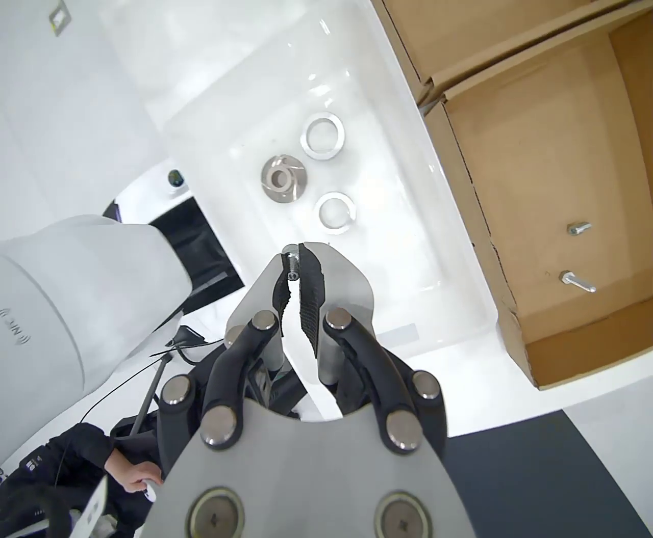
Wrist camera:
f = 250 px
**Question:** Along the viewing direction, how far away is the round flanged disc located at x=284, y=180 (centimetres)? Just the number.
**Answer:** 28.1

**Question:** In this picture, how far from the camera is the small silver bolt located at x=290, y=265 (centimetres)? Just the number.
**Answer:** 12.7

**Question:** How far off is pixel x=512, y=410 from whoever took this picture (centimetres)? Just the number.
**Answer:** 33.1

